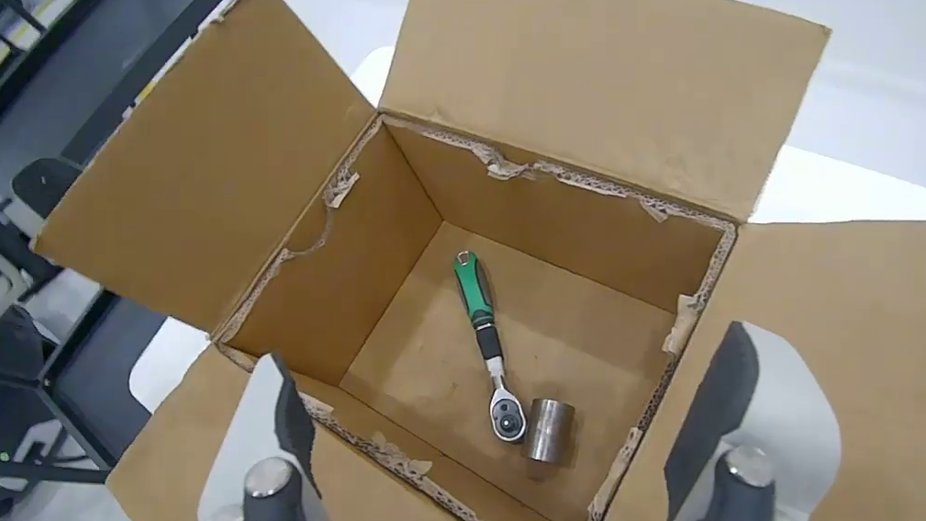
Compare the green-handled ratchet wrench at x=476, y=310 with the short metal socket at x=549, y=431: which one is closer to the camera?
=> The short metal socket, it seems.
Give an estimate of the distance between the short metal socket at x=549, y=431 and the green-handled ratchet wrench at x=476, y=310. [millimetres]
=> Just about 134 millimetres.
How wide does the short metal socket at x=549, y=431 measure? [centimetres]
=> Somewhere near 3.7 centimetres.
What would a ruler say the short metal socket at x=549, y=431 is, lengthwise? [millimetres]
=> It's about 52 millimetres long.
